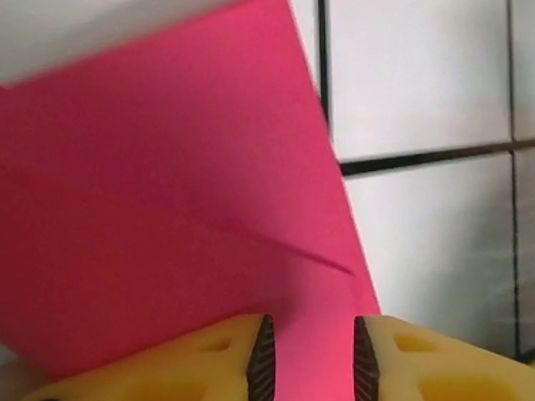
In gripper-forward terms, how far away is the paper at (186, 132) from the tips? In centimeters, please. Around 0.8 centimeters
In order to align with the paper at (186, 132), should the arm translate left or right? Left
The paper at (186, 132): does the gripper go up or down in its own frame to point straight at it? Up
